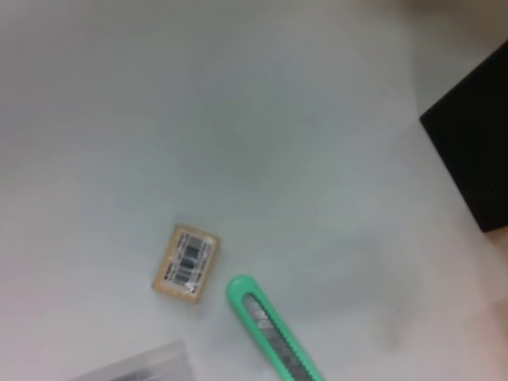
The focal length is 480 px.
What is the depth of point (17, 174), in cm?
23.2
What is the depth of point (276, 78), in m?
0.260
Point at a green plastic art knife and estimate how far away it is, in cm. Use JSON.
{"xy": [251, 305], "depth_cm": 22.6}
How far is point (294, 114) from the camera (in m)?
0.256
